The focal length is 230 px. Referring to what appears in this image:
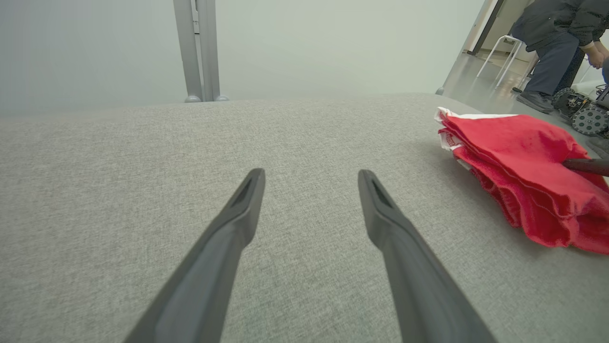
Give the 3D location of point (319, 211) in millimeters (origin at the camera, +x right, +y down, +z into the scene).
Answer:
(13, 38, 182)

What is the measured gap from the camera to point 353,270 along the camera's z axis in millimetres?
150

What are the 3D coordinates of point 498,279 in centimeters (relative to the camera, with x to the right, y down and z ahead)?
(14.4, 8.6, 16.5)

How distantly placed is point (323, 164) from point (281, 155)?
0.141 ft

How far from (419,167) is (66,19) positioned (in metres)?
0.65

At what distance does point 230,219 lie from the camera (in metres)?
0.08

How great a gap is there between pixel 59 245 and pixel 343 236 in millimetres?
179

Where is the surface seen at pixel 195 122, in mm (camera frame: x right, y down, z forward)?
(-124, -47, 264)

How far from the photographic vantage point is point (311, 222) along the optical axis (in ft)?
0.56

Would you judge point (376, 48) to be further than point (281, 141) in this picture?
Yes

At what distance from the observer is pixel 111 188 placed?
0.17m

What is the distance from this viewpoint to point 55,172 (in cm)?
17.2

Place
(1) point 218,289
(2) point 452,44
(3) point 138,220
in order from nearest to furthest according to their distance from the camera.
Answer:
1. (1) point 218,289
2. (3) point 138,220
3. (2) point 452,44

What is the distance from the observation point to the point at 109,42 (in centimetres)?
45.7

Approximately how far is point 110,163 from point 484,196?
0.35 meters

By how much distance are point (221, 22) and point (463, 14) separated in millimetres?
840

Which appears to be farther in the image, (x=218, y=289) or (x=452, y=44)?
(x=452, y=44)

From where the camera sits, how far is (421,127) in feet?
1.11

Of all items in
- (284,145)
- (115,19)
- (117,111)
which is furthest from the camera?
(115,19)

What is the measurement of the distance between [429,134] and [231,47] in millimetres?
481

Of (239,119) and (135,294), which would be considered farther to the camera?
(239,119)

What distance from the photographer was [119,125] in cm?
24.1

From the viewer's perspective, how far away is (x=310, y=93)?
73.0cm
